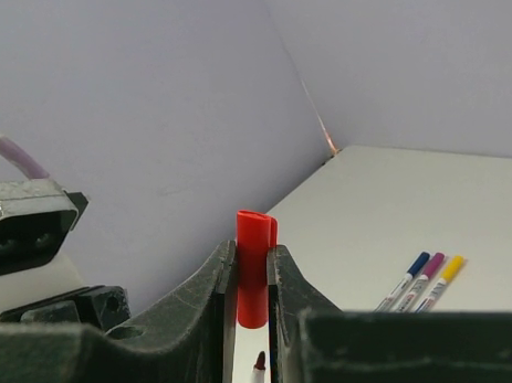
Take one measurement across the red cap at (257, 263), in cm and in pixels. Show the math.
Real span ≈ 3.7 cm
Edge pixels: (257, 212), (257, 327)
Apparent span = 327 − 212 = 115 px
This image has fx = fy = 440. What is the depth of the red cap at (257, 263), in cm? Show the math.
Depth = focal length × real span / apparent span = 440 × 3.7 / 115 = 14.2 cm
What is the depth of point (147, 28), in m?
0.735
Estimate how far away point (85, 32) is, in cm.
68.2
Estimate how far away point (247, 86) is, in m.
0.864
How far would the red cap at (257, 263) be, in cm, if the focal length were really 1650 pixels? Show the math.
Depth = focal length × real span / apparent span = 1650 × 3.7 / 115 = 53.1 cm
